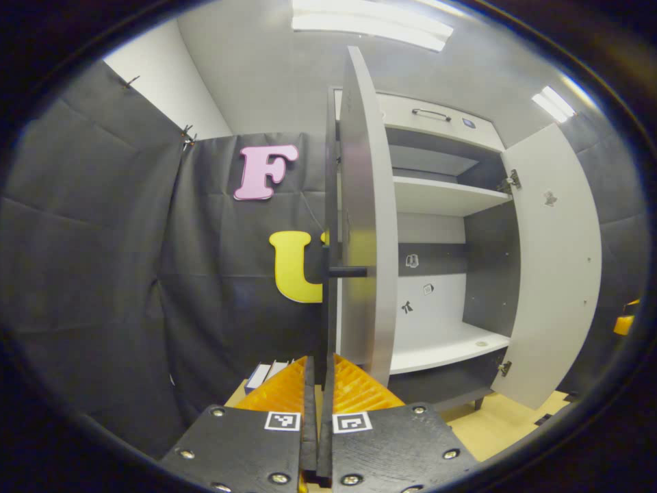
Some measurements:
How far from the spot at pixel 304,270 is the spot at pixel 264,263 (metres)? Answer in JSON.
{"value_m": 0.171}
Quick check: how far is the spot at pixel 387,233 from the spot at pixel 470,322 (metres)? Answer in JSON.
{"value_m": 0.785}
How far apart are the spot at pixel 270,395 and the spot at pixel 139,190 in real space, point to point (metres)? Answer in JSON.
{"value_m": 0.958}
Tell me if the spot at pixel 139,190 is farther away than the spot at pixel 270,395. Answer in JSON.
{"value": true}
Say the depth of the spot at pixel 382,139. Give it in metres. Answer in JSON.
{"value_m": 0.144}
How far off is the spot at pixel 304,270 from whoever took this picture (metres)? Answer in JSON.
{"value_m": 0.863}
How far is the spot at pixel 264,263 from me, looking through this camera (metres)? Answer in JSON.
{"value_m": 0.867}
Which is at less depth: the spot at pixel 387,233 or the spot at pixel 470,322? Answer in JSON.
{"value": "spot at pixel 387,233"}
